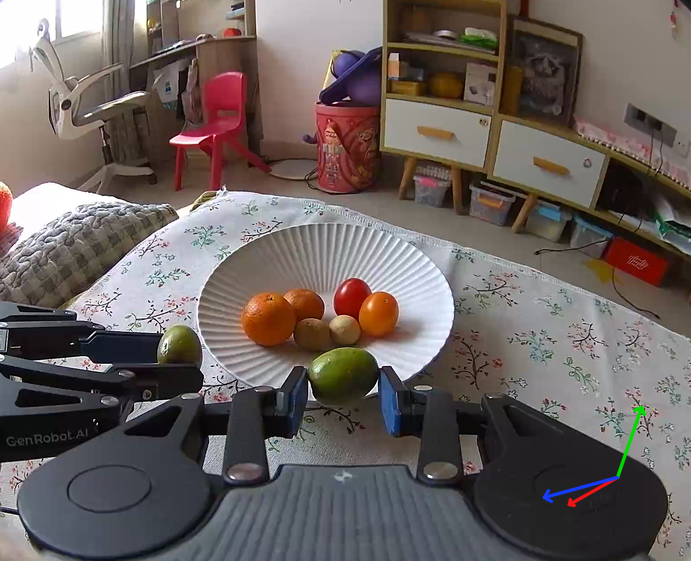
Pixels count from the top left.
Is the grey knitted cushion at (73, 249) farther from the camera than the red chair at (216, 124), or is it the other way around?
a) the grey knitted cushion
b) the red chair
b)

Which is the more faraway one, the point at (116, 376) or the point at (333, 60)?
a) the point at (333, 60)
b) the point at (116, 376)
a)

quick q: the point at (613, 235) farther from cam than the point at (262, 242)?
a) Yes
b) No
a)

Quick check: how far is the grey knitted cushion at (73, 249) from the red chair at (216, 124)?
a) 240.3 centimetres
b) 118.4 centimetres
b)

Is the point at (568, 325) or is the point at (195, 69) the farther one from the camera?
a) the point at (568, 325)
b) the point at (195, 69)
b)

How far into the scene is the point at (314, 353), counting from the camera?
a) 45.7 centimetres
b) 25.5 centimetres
b)

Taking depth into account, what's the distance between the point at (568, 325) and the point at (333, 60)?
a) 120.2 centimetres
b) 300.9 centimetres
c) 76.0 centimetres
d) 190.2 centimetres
a)

